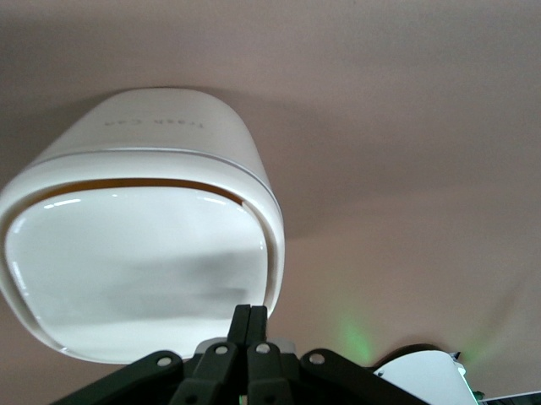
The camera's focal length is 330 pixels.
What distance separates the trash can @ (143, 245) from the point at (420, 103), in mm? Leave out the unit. 244
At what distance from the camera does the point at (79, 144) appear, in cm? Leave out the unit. 13.2
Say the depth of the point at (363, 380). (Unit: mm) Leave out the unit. 91
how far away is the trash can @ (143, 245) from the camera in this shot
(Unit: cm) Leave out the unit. 13.8
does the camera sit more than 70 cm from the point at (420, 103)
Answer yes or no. no
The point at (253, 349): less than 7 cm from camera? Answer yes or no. no
